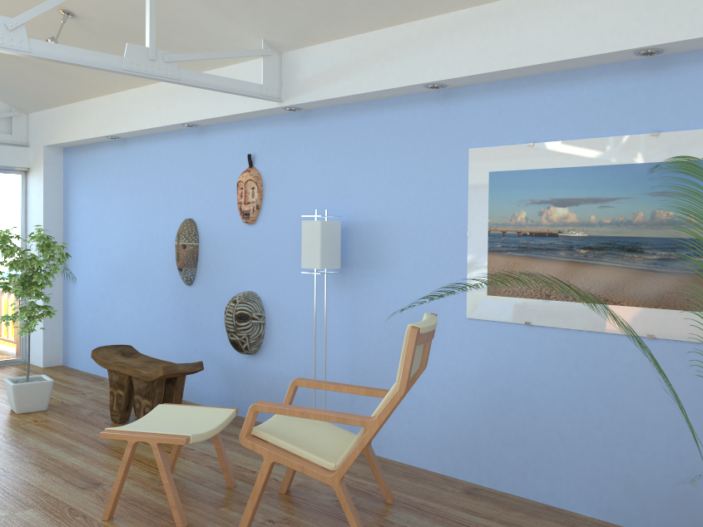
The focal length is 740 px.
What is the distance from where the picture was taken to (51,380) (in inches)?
223

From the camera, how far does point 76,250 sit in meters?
7.32

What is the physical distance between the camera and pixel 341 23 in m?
4.28

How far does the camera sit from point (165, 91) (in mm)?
5795

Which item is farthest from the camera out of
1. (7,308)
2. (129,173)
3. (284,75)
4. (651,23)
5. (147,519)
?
(7,308)

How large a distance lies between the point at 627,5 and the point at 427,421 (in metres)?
2.46

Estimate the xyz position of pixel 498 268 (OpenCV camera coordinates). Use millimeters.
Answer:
(787, 24, 3922)

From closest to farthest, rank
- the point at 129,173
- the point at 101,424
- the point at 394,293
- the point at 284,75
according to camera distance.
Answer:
the point at 394,293, the point at 284,75, the point at 101,424, the point at 129,173

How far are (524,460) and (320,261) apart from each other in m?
1.66

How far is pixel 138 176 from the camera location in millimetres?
6493

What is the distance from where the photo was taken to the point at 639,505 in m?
3.43

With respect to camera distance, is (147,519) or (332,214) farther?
(332,214)

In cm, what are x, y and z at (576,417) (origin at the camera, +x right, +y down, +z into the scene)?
(112, 76, 364)

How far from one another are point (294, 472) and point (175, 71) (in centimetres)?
235

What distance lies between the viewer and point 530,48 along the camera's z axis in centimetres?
354

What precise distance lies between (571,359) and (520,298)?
0.41 m

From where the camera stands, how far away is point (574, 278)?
3.62 metres

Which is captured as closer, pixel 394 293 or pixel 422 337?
pixel 422 337

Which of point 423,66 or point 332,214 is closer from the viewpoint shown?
point 423,66

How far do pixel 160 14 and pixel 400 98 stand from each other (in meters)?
1.69

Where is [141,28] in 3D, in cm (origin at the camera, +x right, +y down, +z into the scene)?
(-143, -160, 504)

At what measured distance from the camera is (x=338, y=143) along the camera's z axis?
4.76 m

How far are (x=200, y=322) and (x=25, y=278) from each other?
1.35 m
